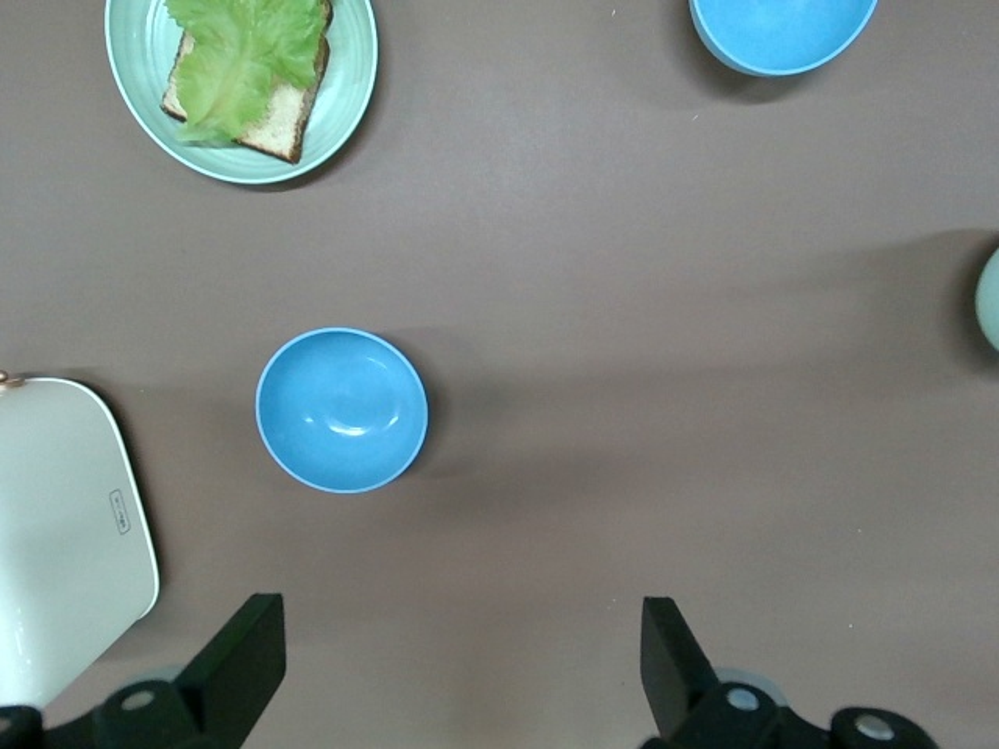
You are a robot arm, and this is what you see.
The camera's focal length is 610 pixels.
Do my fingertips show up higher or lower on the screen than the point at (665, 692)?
Higher.
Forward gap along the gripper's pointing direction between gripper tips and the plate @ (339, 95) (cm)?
About 32.6 cm.
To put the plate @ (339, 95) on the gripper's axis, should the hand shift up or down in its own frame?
Up.
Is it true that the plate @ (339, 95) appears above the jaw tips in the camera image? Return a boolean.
True.
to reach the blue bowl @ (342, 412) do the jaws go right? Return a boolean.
False
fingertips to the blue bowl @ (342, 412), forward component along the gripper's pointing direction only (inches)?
About 13.6 in.
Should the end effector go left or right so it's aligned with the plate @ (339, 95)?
Left.
